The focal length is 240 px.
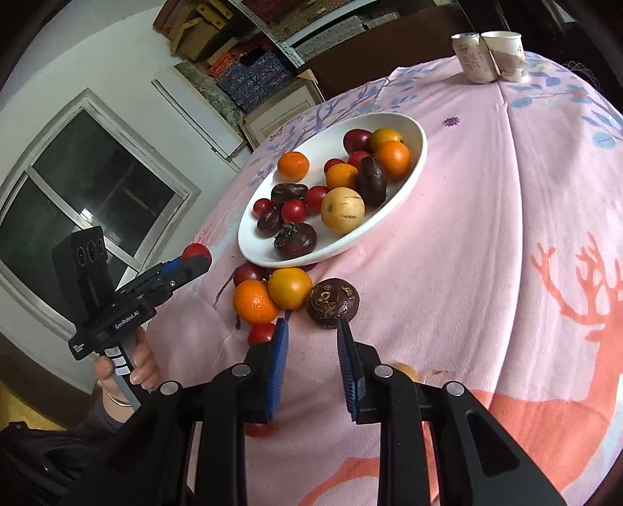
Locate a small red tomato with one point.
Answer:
(261, 334)

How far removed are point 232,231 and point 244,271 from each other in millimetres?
197

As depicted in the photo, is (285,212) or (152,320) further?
(152,320)

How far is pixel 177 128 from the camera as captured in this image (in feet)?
3.760

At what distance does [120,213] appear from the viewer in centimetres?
107.5

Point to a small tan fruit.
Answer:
(405, 370)

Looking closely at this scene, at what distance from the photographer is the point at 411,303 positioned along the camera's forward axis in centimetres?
15.4

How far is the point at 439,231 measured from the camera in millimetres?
168

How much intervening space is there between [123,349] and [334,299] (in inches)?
8.87

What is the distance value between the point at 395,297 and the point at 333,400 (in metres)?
0.084

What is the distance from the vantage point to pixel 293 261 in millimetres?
199

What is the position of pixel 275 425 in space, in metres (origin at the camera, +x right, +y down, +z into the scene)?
(-0.030, 0.124, 0.155)

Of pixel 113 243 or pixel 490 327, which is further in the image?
pixel 113 243

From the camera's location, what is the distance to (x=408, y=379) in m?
0.069

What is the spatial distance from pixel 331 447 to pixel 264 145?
2.469 ft

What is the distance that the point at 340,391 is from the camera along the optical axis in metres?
0.145

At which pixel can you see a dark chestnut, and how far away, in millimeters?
[331, 303], 171 millimeters

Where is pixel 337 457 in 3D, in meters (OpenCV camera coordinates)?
(0.015, 0.121, 0.115)

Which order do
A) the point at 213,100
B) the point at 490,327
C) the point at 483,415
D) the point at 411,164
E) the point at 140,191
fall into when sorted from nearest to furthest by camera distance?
1. the point at 483,415
2. the point at 490,327
3. the point at 411,164
4. the point at 140,191
5. the point at 213,100

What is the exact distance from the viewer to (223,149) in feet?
4.599

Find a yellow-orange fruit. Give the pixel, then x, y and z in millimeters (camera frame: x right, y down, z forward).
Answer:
[290,287], at (-19, 18, 197)
